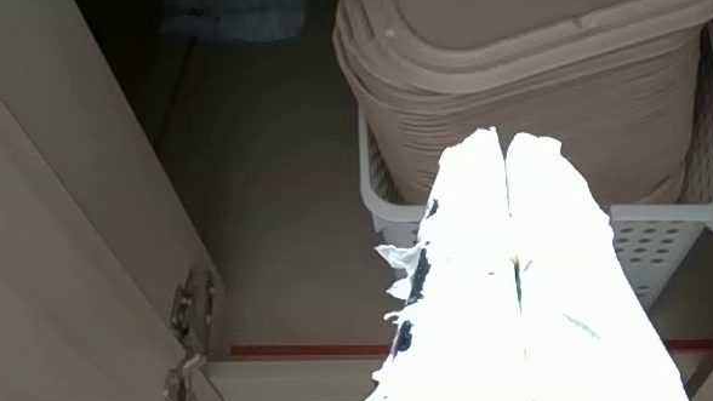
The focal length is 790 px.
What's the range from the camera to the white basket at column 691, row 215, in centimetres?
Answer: 50.6 cm.
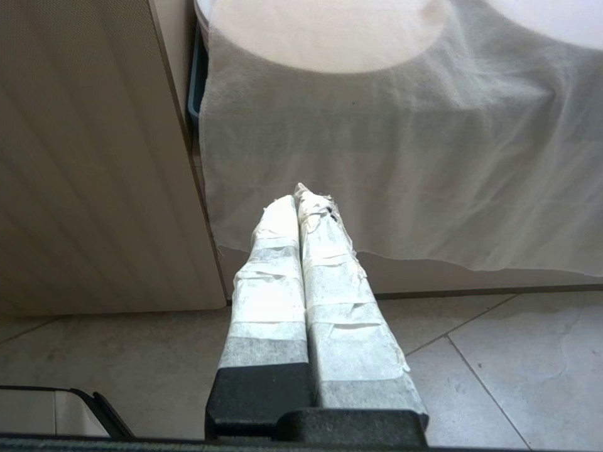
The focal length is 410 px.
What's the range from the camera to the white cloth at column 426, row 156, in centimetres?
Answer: 40.9 cm.
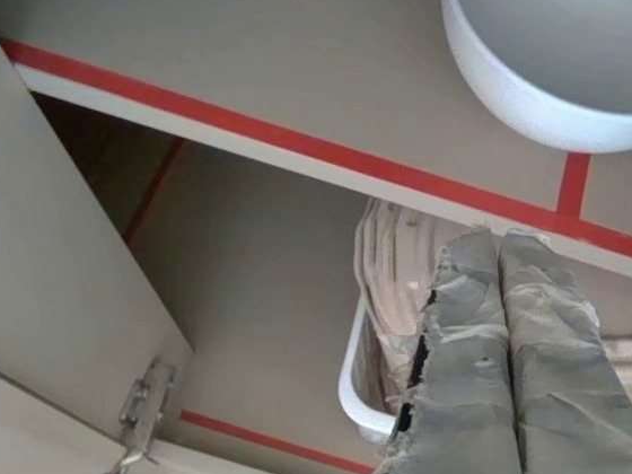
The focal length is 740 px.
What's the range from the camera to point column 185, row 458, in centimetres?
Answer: 61.5 cm.
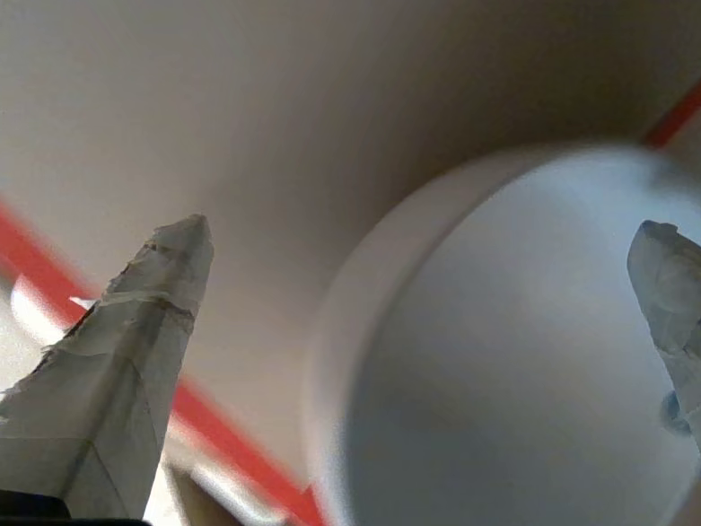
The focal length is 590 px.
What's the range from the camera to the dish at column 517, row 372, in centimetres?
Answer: 16.7 cm.
